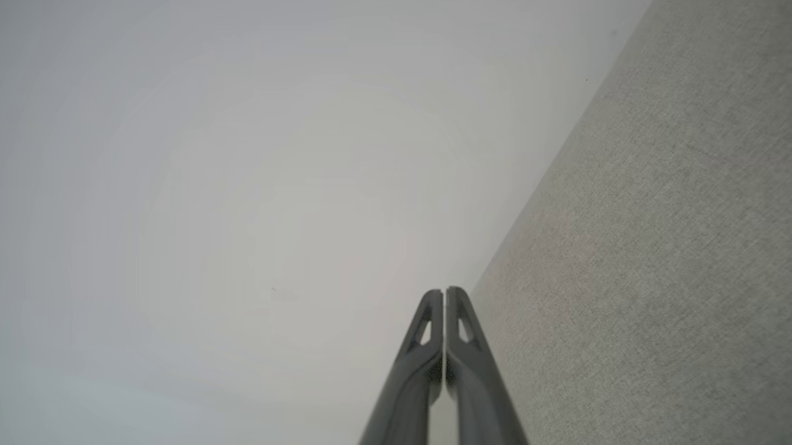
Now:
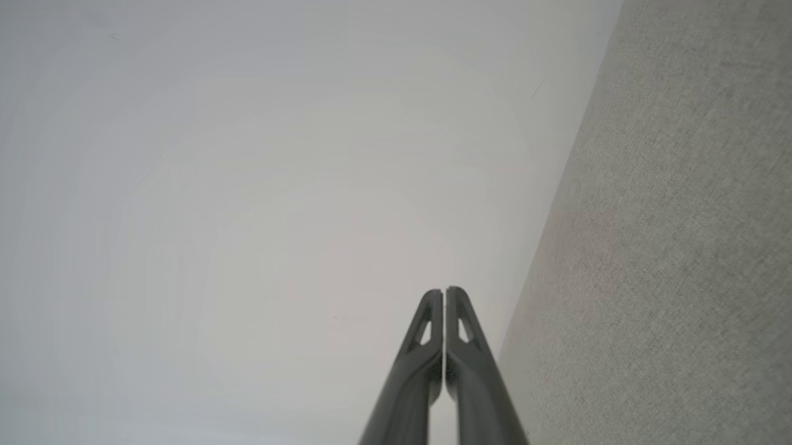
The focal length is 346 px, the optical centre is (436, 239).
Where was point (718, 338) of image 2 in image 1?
[635, 375]
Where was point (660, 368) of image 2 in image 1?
[582, 392]
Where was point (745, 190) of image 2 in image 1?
[682, 257]
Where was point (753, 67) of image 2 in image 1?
[710, 157]
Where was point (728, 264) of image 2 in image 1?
[655, 315]
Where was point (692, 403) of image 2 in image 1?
[603, 426]
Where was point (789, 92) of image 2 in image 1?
[734, 186]
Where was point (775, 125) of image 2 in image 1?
[717, 209]
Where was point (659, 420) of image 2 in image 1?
[572, 437]
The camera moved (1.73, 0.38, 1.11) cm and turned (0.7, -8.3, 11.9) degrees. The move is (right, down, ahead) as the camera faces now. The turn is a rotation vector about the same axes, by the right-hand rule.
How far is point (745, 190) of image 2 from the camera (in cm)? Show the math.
Match in image 1: (682, 257)
Lens distortion: too large to triangulate
Depth ≈ 15.7 cm
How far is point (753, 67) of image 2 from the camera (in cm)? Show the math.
Match in image 1: (710, 157)
Lens distortion: too large to triangulate
Depth ≈ 15.9 cm
